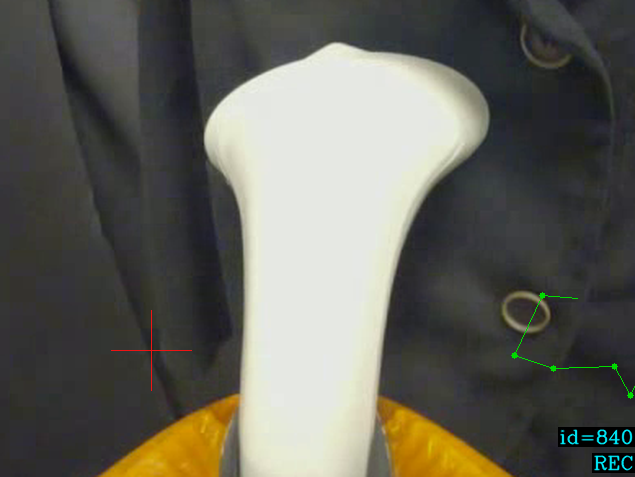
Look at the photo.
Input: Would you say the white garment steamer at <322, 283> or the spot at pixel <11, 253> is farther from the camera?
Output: The farther one is the spot at pixel <11, 253>.
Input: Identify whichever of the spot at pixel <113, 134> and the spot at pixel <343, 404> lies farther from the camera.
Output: The spot at pixel <113, 134> is the farther one.
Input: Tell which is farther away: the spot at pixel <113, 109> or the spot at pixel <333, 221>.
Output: The spot at pixel <113, 109>, I'd say.
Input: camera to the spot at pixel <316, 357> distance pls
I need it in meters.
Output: About 0.118 m.
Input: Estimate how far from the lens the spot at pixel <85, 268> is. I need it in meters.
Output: About 0.840 m.
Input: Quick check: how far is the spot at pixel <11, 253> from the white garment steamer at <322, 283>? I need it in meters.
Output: I'd say 0.766 m.
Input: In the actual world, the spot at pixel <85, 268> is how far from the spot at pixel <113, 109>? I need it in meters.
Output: 0.315 m
